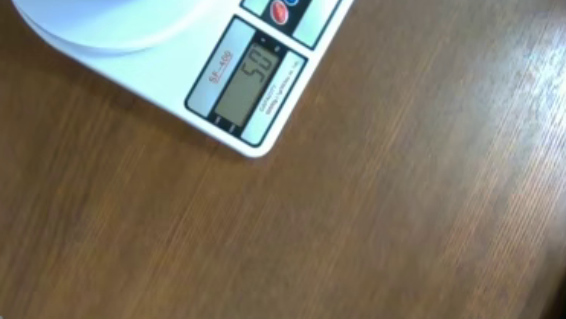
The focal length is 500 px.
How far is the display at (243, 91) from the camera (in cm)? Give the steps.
Real size: about 5.2 cm
Edges: (228, 119), (268, 48)
Size in the image = sqrt((268 - 228)^2 + (119 - 48)^2) = 81 px
Distance = focal length * real size / size in the image = 500 * 5.2 / 81 = 32.1 cm
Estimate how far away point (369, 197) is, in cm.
33.4
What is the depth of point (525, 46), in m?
0.342
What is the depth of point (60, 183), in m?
0.330
